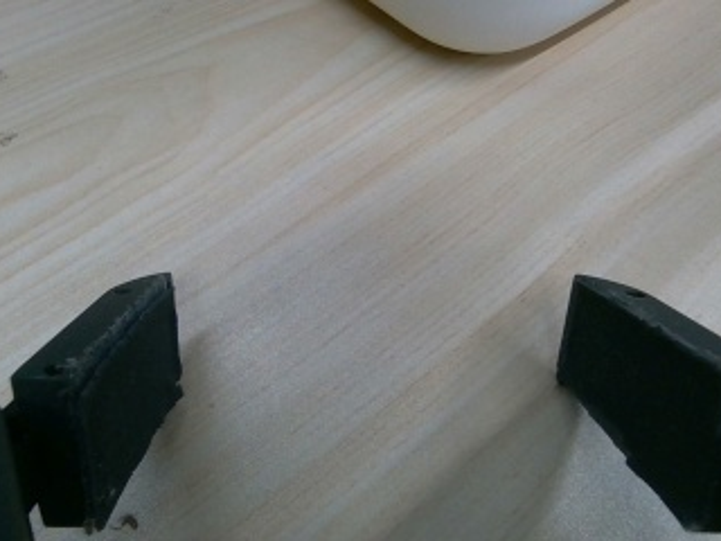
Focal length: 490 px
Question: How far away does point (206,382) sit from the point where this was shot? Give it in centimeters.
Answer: About 12.0 cm

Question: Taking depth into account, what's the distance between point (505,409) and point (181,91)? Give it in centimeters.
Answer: About 14.7 cm

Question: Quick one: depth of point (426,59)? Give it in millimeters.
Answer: About 182 mm

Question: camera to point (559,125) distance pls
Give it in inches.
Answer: About 6.7 in

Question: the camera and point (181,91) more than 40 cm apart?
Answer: No

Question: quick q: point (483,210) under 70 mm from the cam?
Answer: No

